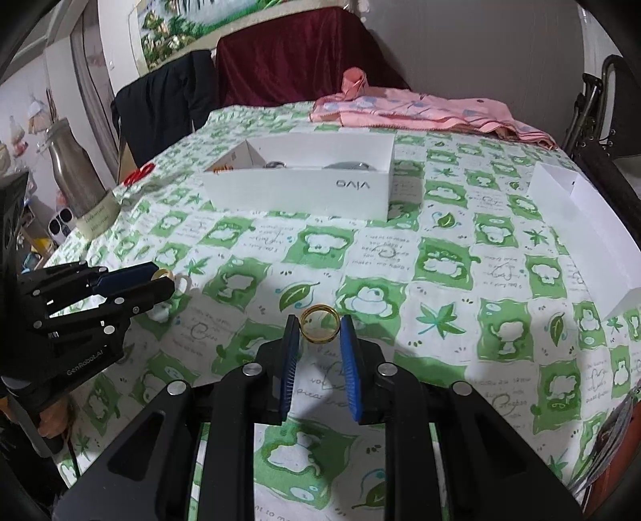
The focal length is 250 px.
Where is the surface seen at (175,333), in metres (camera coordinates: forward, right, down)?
(0.147, -0.100, 0.049)

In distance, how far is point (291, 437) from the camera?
98 millimetres

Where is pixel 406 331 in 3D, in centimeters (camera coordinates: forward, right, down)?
(13.0, 5.0, 3.9)

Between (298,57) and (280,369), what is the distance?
2.290 feet

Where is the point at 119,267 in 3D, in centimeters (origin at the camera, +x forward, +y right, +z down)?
(20.9, -22.2, 0.6)

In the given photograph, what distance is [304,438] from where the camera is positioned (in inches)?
3.83

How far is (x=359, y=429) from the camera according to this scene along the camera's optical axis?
9.8 cm

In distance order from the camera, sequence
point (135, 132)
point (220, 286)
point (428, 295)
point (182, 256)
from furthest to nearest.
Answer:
point (135, 132) > point (182, 256) > point (220, 286) > point (428, 295)

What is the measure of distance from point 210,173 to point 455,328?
244mm

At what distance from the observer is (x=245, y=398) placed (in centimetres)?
6.3

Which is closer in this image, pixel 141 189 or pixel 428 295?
pixel 428 295

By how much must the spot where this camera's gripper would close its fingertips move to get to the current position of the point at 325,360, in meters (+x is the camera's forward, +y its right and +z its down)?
(-0.003, 0.003, 0.016)

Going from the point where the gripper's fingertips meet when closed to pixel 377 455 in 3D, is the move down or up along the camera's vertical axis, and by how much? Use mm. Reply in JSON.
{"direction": "down", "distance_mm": 54}

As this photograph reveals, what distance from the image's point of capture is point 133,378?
0.395 ft

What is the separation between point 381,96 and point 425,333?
0.66 meters

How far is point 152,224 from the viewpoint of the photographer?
25.4 cm

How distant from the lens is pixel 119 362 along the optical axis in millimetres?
129

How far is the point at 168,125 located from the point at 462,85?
3.459 feet

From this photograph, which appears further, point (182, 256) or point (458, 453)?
point (182, 256)

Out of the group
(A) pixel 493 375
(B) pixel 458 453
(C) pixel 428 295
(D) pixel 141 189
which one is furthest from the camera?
(D) pixel 141 189

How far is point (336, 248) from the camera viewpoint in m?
0.18

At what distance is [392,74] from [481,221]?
669 millimetres

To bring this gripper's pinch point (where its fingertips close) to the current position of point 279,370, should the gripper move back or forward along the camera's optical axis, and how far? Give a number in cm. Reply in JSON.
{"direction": "back", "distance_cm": 5.2}

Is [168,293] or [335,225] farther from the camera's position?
[335,225]

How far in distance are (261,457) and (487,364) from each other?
0.424 feet

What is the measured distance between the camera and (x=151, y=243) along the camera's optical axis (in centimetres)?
22.7

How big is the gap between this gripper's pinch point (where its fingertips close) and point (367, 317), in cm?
3.1
